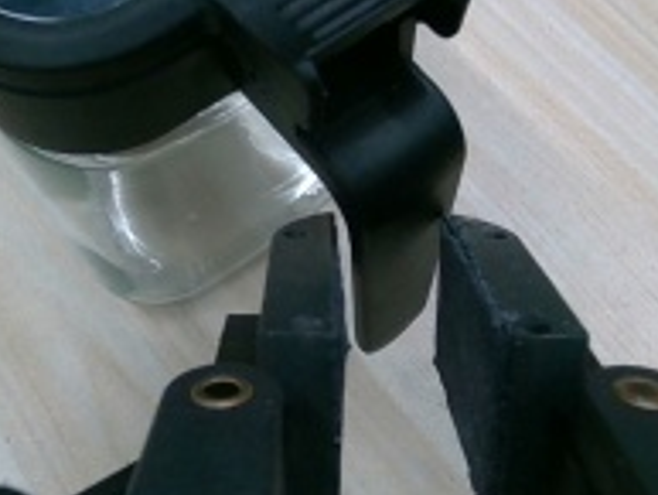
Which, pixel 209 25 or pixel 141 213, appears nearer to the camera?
pixel 209 25

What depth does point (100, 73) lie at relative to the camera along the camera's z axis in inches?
3.20

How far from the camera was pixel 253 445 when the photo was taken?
64 mm

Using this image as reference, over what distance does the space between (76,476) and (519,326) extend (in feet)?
0.33

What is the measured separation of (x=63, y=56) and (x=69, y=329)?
86mm

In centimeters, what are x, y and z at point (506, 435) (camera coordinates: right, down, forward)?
(1.8, 1.9, 7.6)

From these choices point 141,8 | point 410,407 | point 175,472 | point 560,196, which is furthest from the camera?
point 560,196

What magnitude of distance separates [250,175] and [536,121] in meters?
0.07

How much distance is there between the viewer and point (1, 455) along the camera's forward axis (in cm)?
14.3

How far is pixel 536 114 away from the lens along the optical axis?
0.596ft

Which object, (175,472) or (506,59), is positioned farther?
(506,59)

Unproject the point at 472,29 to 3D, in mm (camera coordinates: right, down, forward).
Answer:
(37, -56, 190)

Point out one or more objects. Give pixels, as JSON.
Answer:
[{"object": "square clear container", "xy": [165, 186]}]

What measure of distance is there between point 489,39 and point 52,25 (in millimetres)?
134

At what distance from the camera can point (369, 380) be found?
0.15 metres

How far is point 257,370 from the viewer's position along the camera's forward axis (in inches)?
2.90

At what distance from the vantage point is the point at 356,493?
14.5 centimetres

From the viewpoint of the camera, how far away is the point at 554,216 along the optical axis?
17.2 cm
